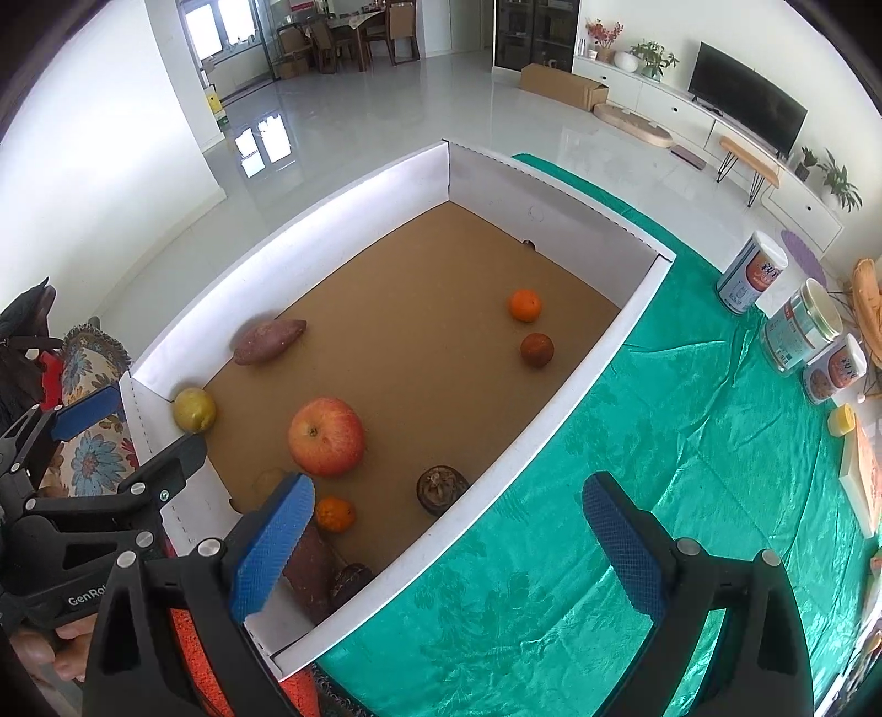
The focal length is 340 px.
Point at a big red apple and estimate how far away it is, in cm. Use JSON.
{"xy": [326, 437], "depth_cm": 26.1}
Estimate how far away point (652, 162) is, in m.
1.500
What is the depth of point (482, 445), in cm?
29.9
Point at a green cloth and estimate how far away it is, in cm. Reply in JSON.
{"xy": [634, 469], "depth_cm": 28.5}
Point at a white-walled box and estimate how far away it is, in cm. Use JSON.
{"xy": [568, 397], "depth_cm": 21.4}
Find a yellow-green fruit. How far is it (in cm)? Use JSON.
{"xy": [194, 408], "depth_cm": 28.0}
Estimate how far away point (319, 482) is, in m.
0.286
